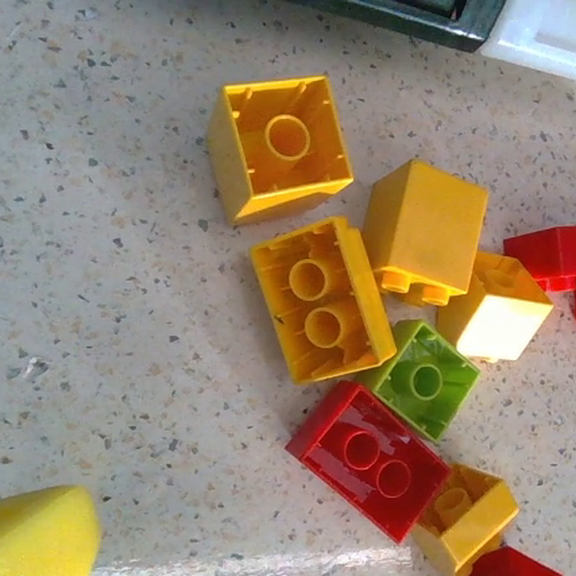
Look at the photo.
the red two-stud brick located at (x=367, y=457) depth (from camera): 0.176 m
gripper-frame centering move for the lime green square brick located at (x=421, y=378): 0.023 m right / 0.031 m down
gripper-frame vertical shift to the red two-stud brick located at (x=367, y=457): 0.047 m down
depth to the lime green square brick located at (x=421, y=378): 0.189 m
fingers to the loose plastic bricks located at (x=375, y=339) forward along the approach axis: 0.075 m
